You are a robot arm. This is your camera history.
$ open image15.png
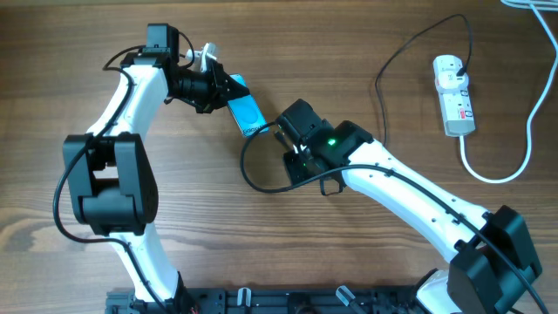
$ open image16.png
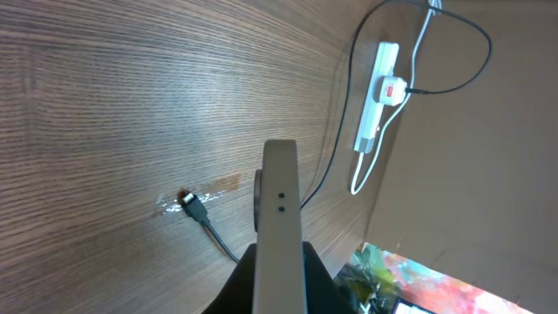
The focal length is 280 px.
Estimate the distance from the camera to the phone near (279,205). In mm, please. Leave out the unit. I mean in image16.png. 86
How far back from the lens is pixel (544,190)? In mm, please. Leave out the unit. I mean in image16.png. 715
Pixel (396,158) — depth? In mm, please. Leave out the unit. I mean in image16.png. 884
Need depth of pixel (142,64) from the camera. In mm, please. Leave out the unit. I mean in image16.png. 158
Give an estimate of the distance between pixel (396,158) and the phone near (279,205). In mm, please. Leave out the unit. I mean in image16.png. 878
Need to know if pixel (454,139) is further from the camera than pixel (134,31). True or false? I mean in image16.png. True
